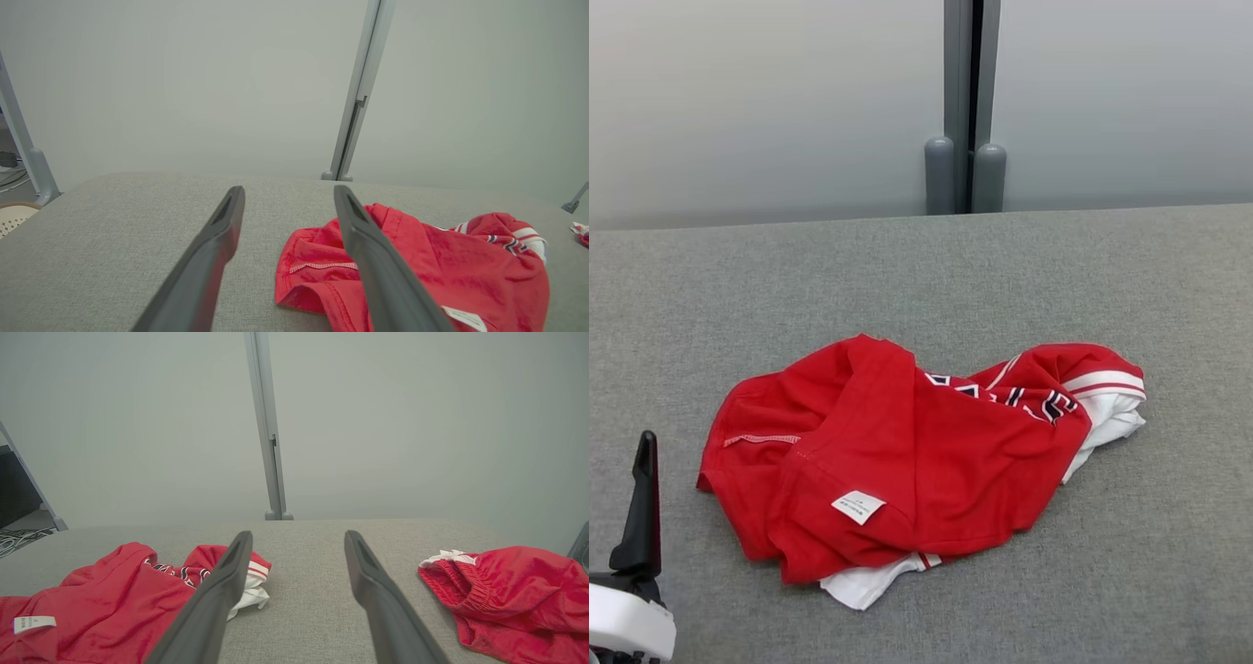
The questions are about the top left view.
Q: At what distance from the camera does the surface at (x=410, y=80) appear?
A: 661 mm
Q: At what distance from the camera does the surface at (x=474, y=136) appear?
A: 759 mm
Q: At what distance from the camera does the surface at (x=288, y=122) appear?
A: 706 mm
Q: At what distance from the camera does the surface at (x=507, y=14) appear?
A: 587 mm
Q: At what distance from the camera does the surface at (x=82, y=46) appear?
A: 557 mm
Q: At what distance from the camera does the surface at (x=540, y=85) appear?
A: 687 mm
